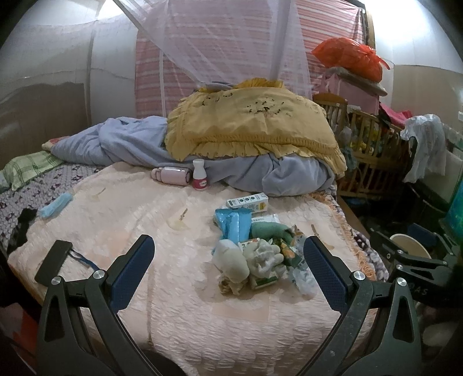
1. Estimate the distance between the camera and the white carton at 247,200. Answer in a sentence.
That's 50.0 centimetres.
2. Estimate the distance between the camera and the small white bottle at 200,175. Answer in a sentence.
That's 62.6 centimetres.
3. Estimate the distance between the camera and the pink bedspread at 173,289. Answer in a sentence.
That's 29.2 centimetres.
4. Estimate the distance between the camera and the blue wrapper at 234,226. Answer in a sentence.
That's 41.0 centimetres.
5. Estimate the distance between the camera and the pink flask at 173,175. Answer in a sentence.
That's 63.8 centimetres.
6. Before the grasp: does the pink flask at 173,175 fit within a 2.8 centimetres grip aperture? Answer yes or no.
No.
